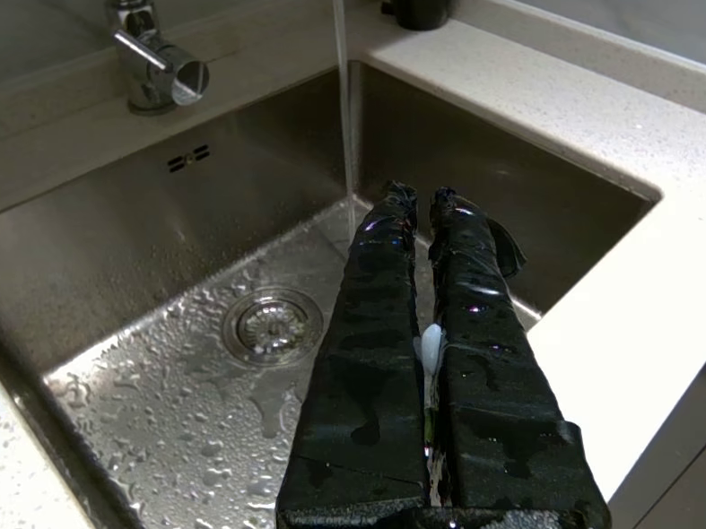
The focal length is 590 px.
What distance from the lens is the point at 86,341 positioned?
63.1 cm

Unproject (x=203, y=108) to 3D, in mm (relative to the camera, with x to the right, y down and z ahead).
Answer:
(-159, -165, 620)

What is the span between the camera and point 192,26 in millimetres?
659

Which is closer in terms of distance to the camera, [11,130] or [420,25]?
[11,130]

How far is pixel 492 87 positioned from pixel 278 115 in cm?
24.4

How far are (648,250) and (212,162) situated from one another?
0.44m

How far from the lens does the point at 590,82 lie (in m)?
0.66

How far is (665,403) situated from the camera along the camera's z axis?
1.182 ft

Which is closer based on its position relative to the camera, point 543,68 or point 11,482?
point 11,482

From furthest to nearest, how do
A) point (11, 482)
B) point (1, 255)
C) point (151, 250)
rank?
point (151, 250) → point (1, 255) → point (11, 482)

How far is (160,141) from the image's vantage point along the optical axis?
0.58 meters

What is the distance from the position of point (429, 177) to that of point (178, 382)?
14.95 inches

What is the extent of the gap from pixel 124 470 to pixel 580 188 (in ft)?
1.69

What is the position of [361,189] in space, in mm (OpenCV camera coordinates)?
(12, -106, 830)

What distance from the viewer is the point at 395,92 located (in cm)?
70.1

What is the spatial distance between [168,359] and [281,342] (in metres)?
0.12

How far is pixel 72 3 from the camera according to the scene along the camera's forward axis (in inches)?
22.03

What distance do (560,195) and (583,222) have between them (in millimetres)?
37

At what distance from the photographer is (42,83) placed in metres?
0.57

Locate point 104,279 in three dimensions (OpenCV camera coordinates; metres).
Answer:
(-0.258, 0.016, 0.610)

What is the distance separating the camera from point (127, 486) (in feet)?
1.74

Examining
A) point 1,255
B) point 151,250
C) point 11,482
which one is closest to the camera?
point 11,482
